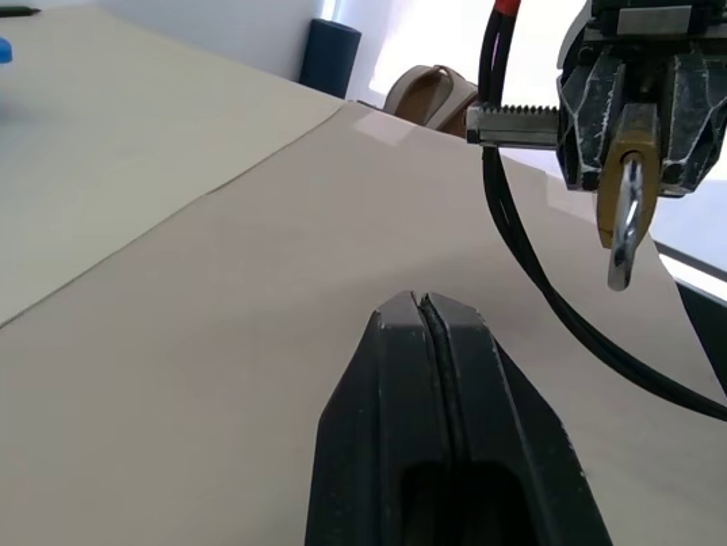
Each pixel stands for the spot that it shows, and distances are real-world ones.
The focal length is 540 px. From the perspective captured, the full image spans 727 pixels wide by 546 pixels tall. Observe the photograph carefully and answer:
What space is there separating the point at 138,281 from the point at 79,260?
0.124ft

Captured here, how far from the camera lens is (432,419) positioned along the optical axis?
62mm

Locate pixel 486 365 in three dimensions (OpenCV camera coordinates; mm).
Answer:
(16, 12, 70)

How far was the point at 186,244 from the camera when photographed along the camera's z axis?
341 millimetres

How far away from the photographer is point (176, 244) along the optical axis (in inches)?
13.34

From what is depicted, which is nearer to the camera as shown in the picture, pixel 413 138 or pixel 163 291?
pixel 163 291

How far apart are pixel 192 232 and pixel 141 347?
0.385ft

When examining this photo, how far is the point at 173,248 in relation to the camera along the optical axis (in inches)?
13.13

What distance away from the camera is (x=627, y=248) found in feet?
0.36

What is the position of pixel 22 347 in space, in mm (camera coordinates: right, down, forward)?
(-154, 34, 240)

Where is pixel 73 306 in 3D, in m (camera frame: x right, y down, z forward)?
(-0.146, 0.017, 0.270)

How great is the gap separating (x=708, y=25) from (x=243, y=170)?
1.218ft

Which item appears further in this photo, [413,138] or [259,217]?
[413,138]

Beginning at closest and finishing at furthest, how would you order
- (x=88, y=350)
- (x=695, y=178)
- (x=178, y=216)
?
(x=695, y=178) → (x=88, y=350) → (x=178, y=216)

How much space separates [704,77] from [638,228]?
2.21 inches

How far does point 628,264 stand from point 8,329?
10.29 inches

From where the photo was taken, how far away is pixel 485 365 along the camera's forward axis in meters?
0.07

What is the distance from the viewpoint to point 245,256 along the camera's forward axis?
344 millimetres

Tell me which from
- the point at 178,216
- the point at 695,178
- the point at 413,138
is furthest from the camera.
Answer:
the point at 413,138

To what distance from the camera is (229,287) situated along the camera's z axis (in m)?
0.31

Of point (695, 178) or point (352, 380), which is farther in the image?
point (695, 178)

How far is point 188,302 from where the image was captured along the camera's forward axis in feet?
0.96

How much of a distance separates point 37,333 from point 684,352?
1.334ft
